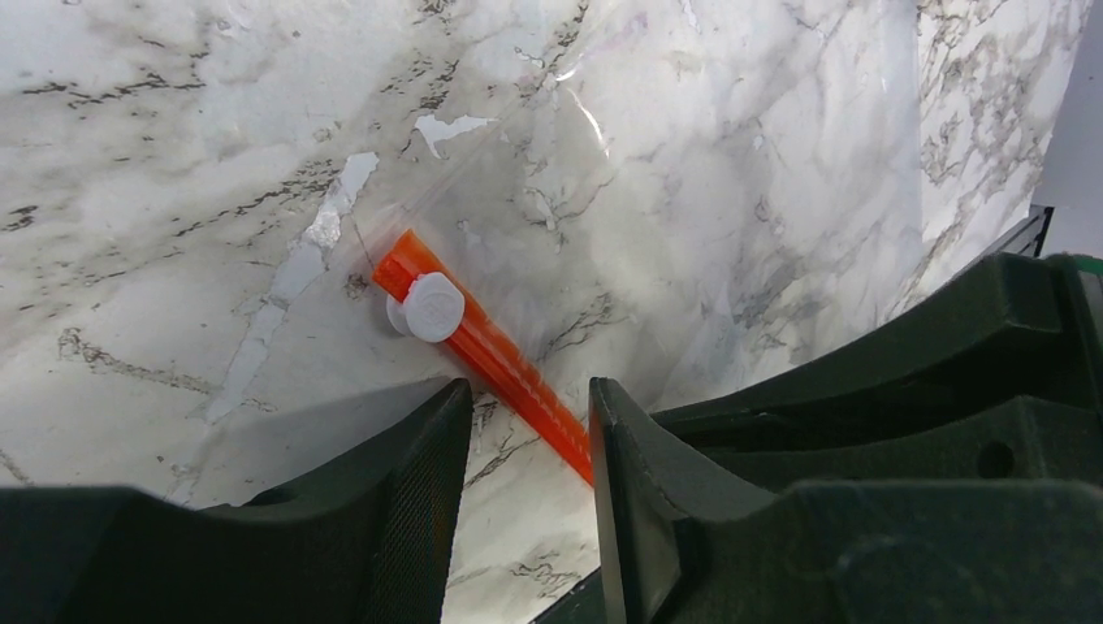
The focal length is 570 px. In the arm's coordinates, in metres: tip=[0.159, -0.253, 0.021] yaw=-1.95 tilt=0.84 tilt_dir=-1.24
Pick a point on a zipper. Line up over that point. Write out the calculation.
Zipper: pixel (501, 365)
Going straight down, the gripper lands at: (503, 374)
Error right in the image ≈ 0.000 m
Error up in the image ≈ 0.003 m
Image right, in the arm's axes = (cos(yaw), sin(yaw)) = (cos(-1.95), sin(-1.95)) = (-0.370, -0.929)
Image up, in the arm's axes = (-sin(yaw), cos(yaw)) = (0.929, -0.370)
Move = error right * image right + error up * image up = 0.000 * (-0.370, -0.929) + 0.003 * (0.929, -0.370) = (0.003, -0.001) m
New position = tip + move = (0.159, -0.253) + (0.003, -0.001) = (0.162, -0.254) m
Length of the move = sqrt(0.003^2 + (-0.001)^2) = 0.003 m
Lined up already (within 0.02 m)? 0.003 < 0.02, so yes
